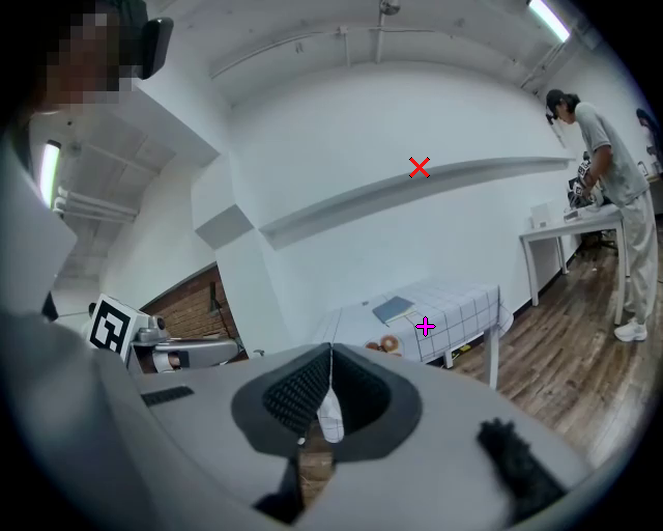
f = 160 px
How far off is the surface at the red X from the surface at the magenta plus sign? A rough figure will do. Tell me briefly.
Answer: My estimate is 40 inches.
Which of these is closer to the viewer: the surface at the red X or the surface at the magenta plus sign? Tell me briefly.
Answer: That would be the surface at the magenta plus sign.
